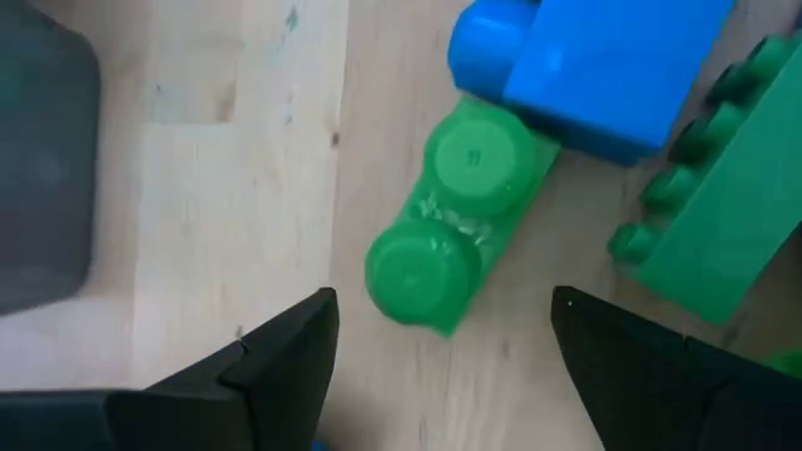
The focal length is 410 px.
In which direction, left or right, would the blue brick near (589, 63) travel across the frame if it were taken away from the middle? right
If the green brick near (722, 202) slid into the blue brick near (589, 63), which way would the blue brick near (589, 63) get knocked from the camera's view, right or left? left
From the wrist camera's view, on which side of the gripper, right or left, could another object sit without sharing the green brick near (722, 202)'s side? left
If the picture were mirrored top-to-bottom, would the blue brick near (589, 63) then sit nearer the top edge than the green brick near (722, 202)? no
